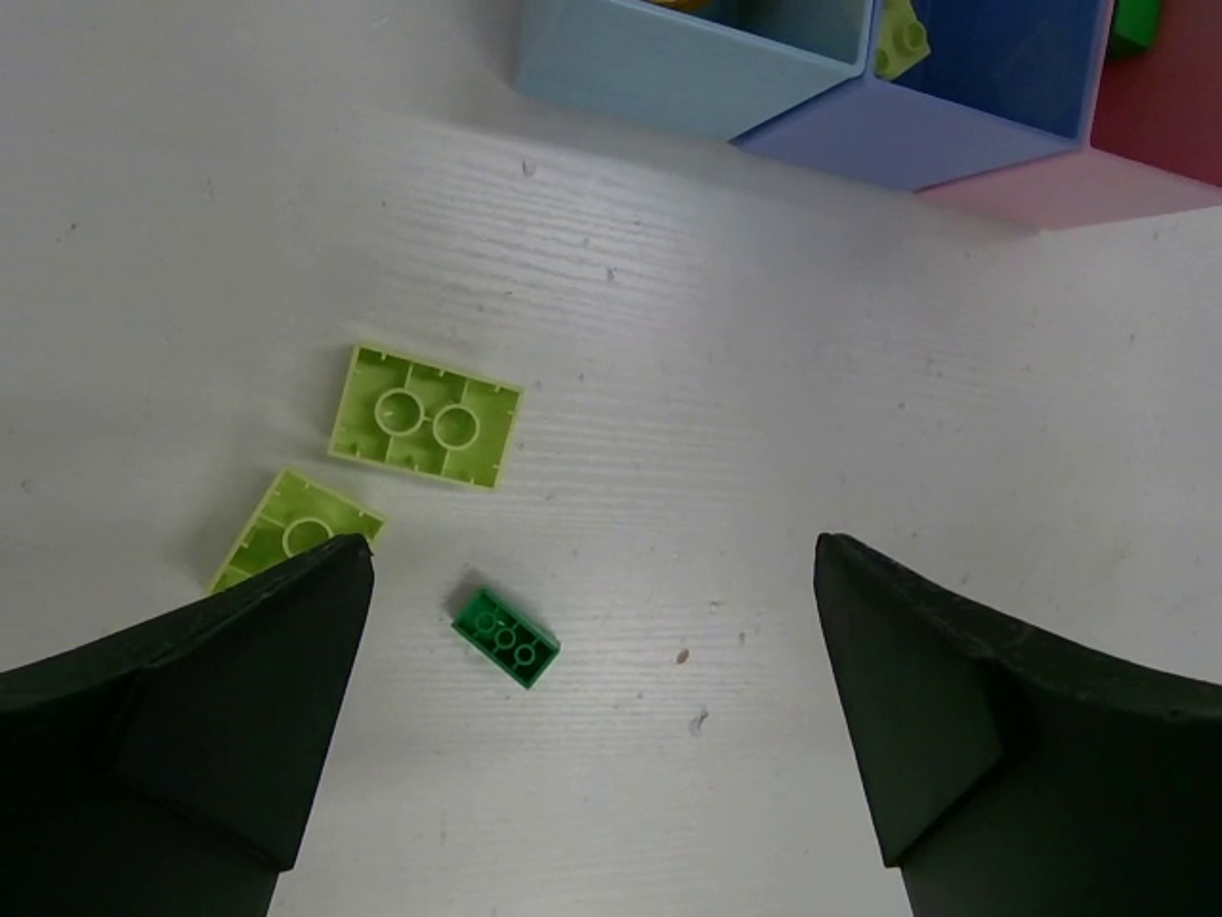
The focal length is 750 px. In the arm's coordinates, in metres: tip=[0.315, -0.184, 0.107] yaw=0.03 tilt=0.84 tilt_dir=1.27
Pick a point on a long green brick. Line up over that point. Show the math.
Long green brick: pixel (413, 415)
Going straight down, the gripper lands at: (497, 489)
Gap right in the picture ~ -0.026 m
Gap up in the picture ~ 0.025 m
Picture right, in the arm's axes = (cos(yaw), sin(yaw)) = (cos(0.03), sin(0.03)) = (1.000, 0.030)
Picture up, in the arm's axes = (-sin(yaw), cos(yaw)) = (-0.030, 1.000)
Move = gap right * picture right + gap up * picture up = -0.026 * (1.000, 0.030) + 0.025 * (-0.030, 1.000) = (-0.027, 0.024) m
New position = tip + move = (0.315, -0.184) + (-0.027, 0.024) = (0.288, -0.160) m
Distance to move = sqrt((-0.027)**2 + 0.024**2) = 0.036 m
Lined up to begin with (within 0.02 m)? 0.036 >= 0.02, so no
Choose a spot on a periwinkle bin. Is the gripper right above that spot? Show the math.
Periwinkle bin: pixel (999, 96)
Going straight down, the gripper lands at: (497, 489)
Gap right in the picture ~ 0.151 m
Gap up in the picture ~ 0.121 m
Picture right, in the arm's axes = (cos(yaw), sin(yaw)) = (cos(0.03), sin(0.03)) = (1.000, 0.030)
Picture up, in the arm's axes = (-sin(yaw), cos(yaw)) = (-0.030, 1.000)
Move = gap right * picture right + gap up * picture up = 0.151 * (1.000, 0.030) + 0.121 * (-0.030, 1.000) = (0.147, 0.126) m
New position = tip + move = (0.315, -0.184) + (0.147, 0.126) = (0.462, -0.058) m
Distance to move = sqrt(0.147**2 + 0.126**2) = 0.194 m
Lined up (within 0.02 m)? 0.194 >= 0.02, so no
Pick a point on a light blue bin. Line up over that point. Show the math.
Light blue bin: pixel (642, 62)
Going straight down, the gripper lands at: (497, 489)
Gap right in the picture ~ 0.030 m
Gap up in the picture ~ 0.114 m
Picture right, in the arm's axes = (cos(yaw), sin(yaw)) = (cos(0.03), sin(0.03)) = (1.000, 0.030)
Picture up, in the arm's axes = (-sin(yaw), cos(yaw)) = (-0.030, 1.000)
Move = gap right * picture right + gap up * picture up = 0.030 * (1.000, 0.030) + 0.114 * (-0.030, 1.000) = (0.027, 0.115) m
New position = tip + move = (0.315, -0.184) + (0.027, 0.115) = (0.342, -0.069) m
Distance to move = sqrt(0.027**2 + 0.115**2) = 0.118 m
Lined up to begin with (within 0.02 m)? 0.118 >= 0.02, so no
